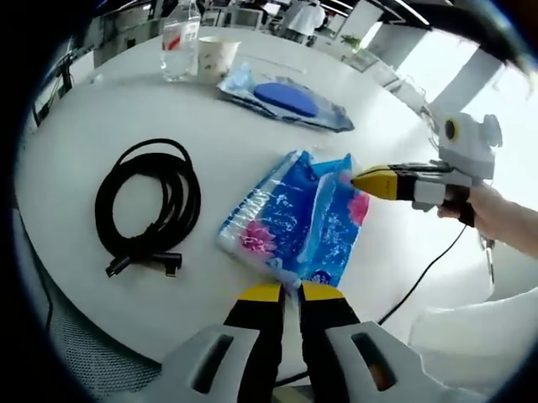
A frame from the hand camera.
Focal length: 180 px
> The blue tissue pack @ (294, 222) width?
11.0 cm.
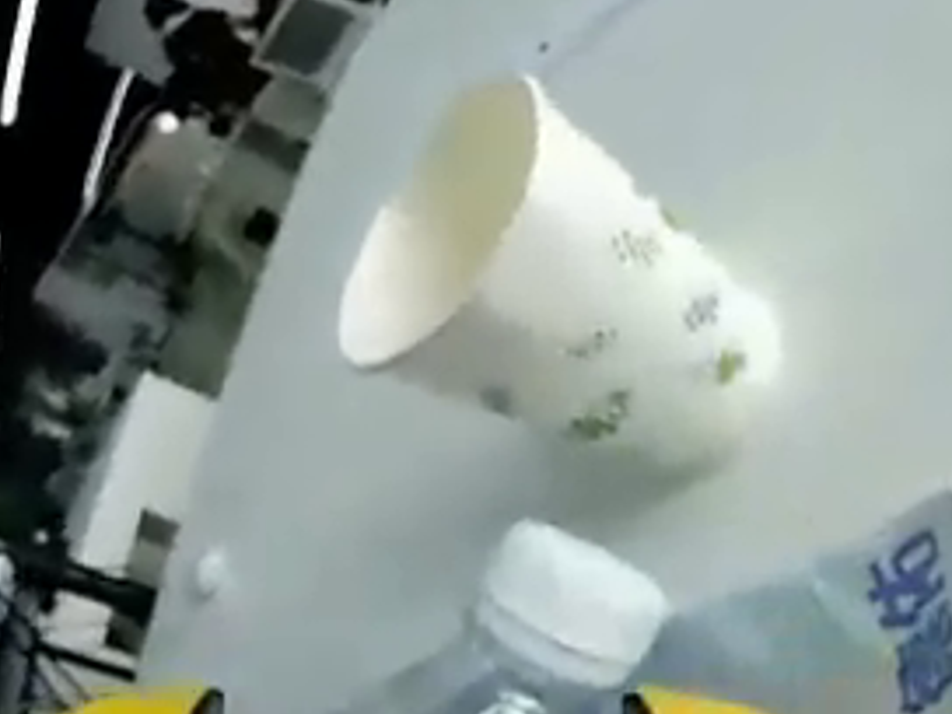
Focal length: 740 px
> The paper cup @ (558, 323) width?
5.0 cm.
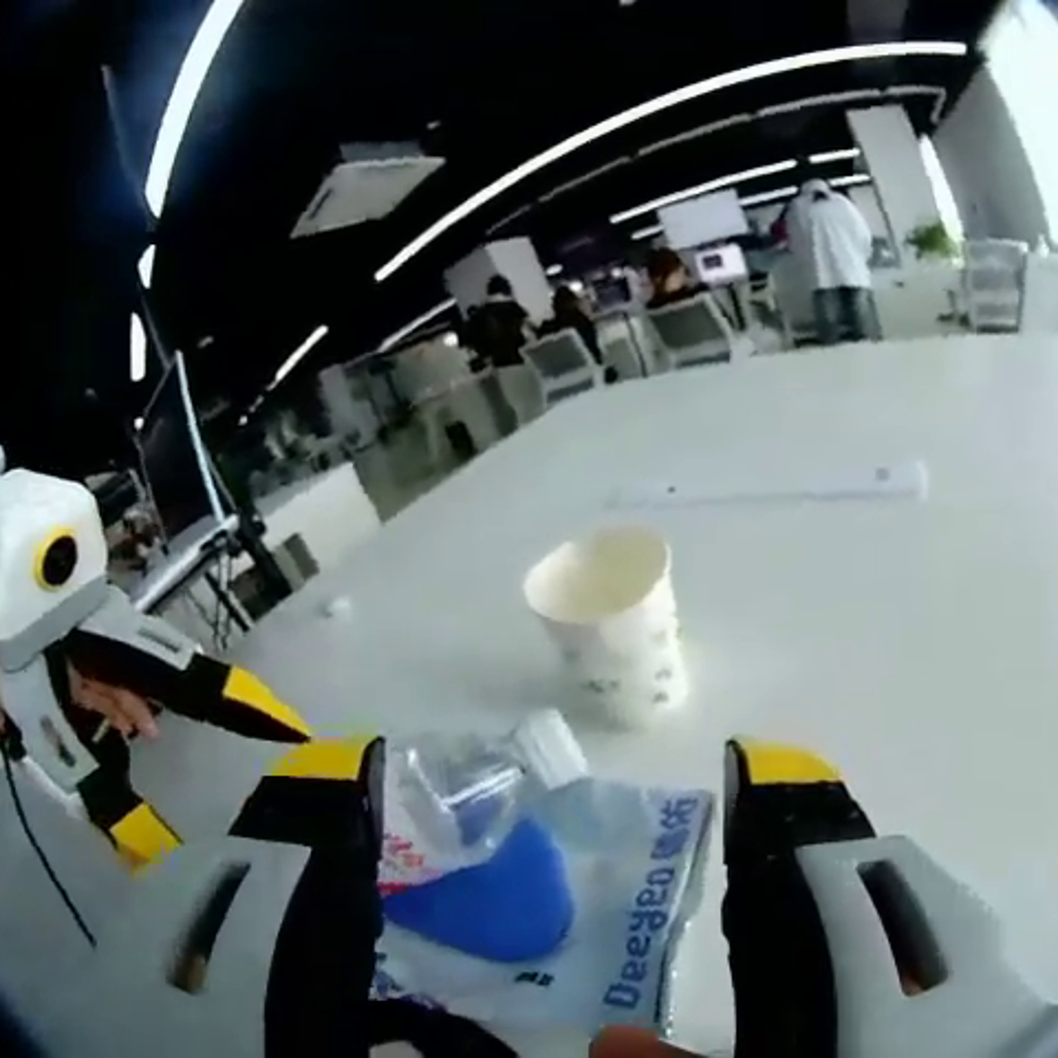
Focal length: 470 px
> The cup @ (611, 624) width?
5.5 cm.
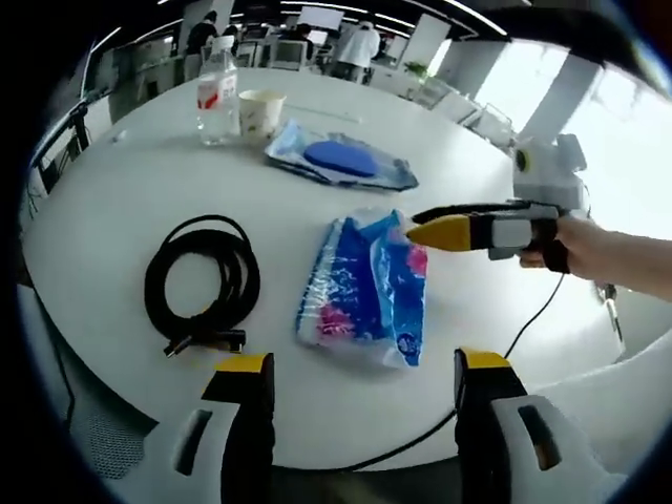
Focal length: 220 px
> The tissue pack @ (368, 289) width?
10.9 cm.
